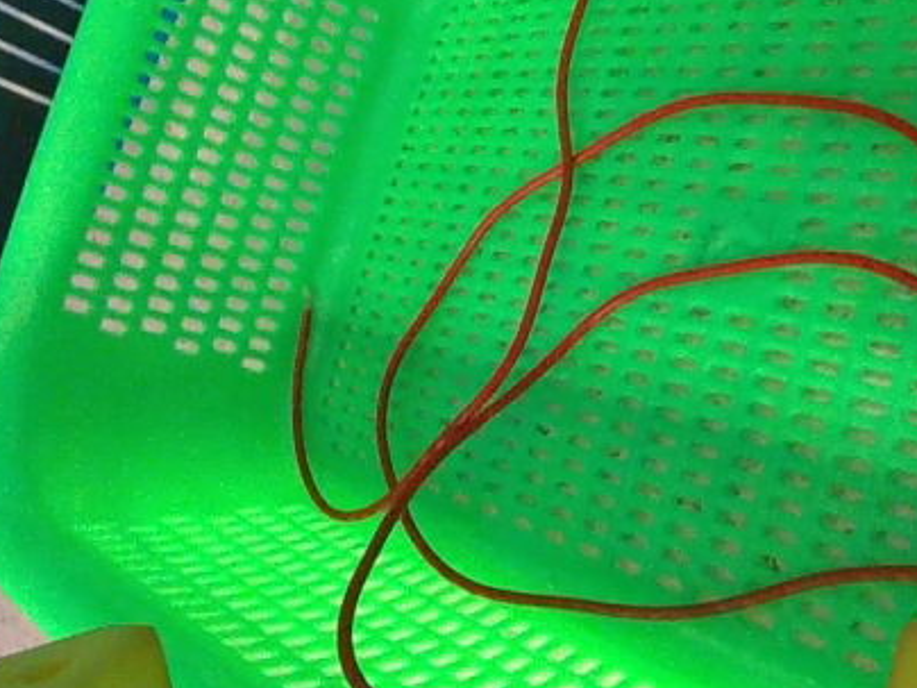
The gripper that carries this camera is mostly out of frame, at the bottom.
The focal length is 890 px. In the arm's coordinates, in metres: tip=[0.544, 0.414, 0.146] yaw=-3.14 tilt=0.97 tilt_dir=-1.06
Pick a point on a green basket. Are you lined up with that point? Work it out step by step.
Green basket: pixel (307, 82)
Where the gripper would land if lowered straight down: (858, 664)
Gap right in the image ≈ -0.149 m
Gap up in the image ≈ 0.187 m
Image right, in the arm's axes = (cos(yaw), sin(yaw)) = (cos(-3.14), sin(-3.14)) = (-1.000, -0.002)
Image up, in the arm's axes = (-sin(yaw), cos(yaw)) = (0.002, -1.000)
Move = gap right × image right + gap up × image up = -0.149 × (-1.000, -0.002) + 0.187 × (0.002, -1.000) = (0.149, -0.187) m
New position = tip + move = (0.544, 0.414) + (0.149, -0.187) = (0.693, 0.227) m
Length of the move = √(0.149² + (-0.187)²) = 0.239 m
Lined up (within 0.02 m)? 0.239 ≥ 0.02, so no
